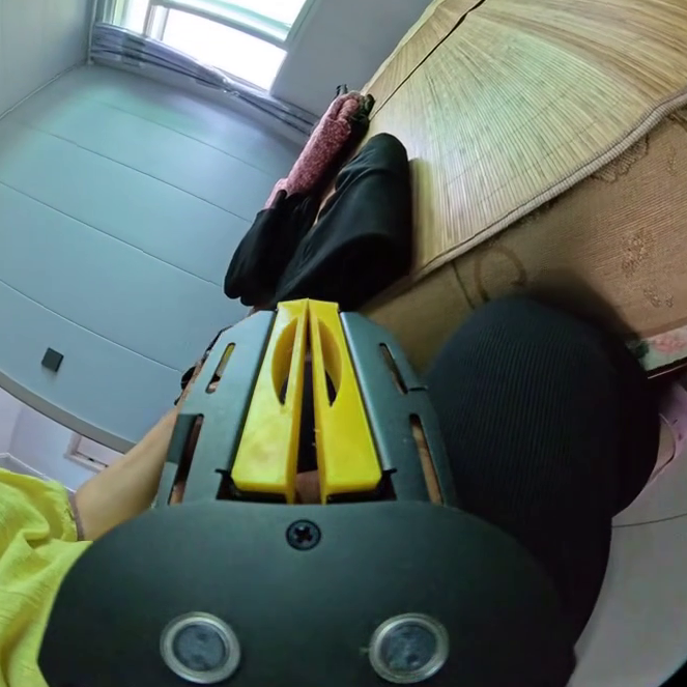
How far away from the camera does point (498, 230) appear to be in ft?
0.659

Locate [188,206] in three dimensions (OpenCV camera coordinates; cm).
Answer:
(-101.2, -89.2, 157.7)

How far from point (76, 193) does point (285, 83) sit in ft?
6.138

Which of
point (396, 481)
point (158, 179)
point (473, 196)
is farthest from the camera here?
point (158, 179)

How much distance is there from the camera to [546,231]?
17.0cm

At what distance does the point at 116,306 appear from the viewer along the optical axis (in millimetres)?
1238

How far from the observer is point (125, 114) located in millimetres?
1383

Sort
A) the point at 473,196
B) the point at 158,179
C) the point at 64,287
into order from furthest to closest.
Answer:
the point at 158,179 → the point at 64,287 → the point at 473,196

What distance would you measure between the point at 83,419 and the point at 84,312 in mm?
565

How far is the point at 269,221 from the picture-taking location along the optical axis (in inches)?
31.81

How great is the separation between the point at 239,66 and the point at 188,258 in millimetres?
1923

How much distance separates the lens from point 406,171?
1.149 feet

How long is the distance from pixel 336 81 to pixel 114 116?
1.822 meters

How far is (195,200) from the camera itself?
1.610m

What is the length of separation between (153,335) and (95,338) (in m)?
0.325

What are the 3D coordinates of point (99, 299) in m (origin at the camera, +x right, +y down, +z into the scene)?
(-1.303, -0.211, 1.187)

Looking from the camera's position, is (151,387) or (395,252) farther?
(151,387)

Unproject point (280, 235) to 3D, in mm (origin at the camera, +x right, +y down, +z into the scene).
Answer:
(-188, -325, 817)

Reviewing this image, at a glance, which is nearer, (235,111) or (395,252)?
(395,252)

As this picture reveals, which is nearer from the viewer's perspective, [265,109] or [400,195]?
[400,195]

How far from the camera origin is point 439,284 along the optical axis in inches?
10.09

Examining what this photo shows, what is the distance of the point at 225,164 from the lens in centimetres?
179.6

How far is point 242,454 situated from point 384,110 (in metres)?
0.907
